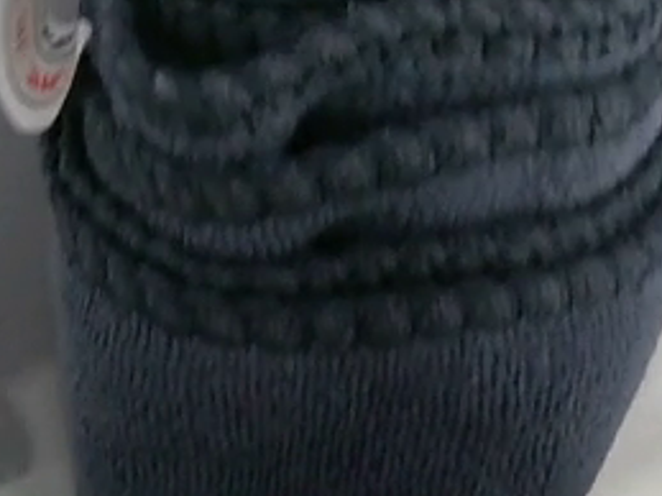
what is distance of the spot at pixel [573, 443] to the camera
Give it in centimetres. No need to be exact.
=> Around 11 cm
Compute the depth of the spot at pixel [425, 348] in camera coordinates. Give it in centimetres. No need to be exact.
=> Around 10 cm
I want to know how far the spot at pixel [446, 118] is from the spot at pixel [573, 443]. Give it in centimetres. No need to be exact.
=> Around 4 cm
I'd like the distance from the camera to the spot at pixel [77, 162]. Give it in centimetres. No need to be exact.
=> Around 10 cm
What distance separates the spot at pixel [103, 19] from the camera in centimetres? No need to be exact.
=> Around 9 cm
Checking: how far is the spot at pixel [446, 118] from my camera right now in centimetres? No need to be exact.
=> Around 9 cm
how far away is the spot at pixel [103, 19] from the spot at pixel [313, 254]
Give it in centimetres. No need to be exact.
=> Around 3 cm
